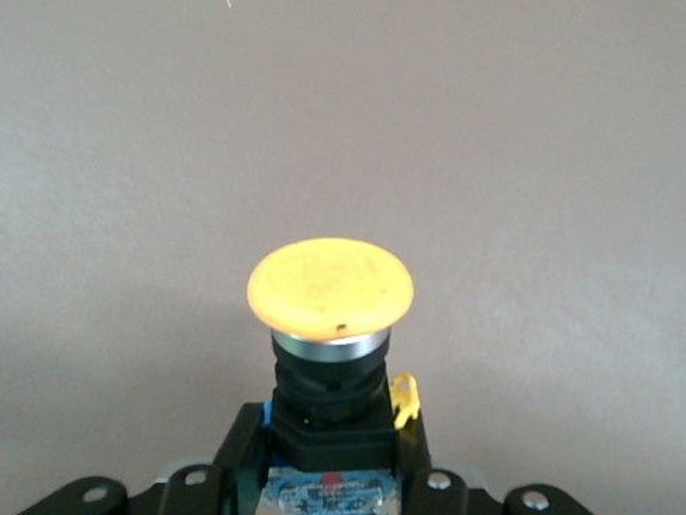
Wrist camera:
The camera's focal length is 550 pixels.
[request] is the camera less than 7.3 inches away from the round orange cap near 328,290
True or false?
[reply] true
[request] Estimate how far from the lens the surface at 652,154 is.
[reply] about 11 inches
[request] Is the surface at 592,366 nearer to the camera than the surface at 409,291, or the other way round?
[reply] the surface at 409,291
[request] Estimate the true distance between the surface at 210,448 and the round orange cap near 328,290.
[reply] about 7 inches
